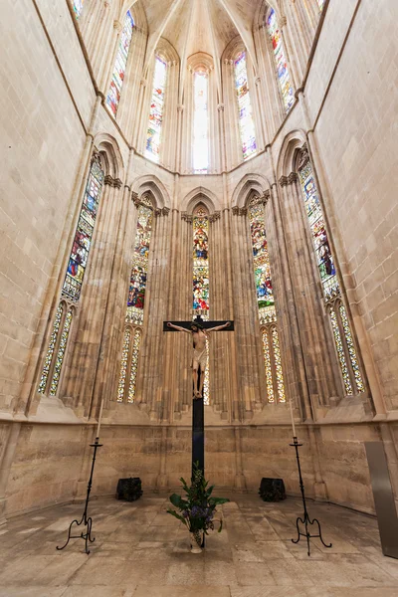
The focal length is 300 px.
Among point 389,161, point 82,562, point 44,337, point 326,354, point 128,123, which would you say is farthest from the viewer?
point 128,123

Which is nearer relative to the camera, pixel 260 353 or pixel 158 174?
pixel 260 353

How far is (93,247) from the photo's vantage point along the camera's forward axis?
32.5 feet

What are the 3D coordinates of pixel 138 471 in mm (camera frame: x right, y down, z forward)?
(-1776, 5093, 8734)

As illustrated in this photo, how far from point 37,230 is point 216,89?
46.6 feet

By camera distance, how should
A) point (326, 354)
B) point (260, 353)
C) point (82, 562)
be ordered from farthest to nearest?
point (260, 353)
point (326, 354)
point (82, 562)

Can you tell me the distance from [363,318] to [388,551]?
396 cm

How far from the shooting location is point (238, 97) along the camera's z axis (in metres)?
15.5

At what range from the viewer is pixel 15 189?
6.16 meters

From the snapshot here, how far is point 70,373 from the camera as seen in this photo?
27.2 feet

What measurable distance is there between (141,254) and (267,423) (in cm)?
759

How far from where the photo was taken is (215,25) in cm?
1645

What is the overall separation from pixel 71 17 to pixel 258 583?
13.2m

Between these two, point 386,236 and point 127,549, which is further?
point 386,236

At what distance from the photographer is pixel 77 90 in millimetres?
8953

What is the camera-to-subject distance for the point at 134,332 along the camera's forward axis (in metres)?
10.4

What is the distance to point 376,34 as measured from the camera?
6.09m

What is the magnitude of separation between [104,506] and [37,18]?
38.0 feet

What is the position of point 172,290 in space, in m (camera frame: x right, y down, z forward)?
(-0.99, -0.32, 11.11)

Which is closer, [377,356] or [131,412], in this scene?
[377,356]

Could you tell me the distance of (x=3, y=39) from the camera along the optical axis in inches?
237

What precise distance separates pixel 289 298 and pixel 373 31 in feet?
21.5

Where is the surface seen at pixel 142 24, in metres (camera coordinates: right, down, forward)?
(-2.96, -14.42, 15.58)
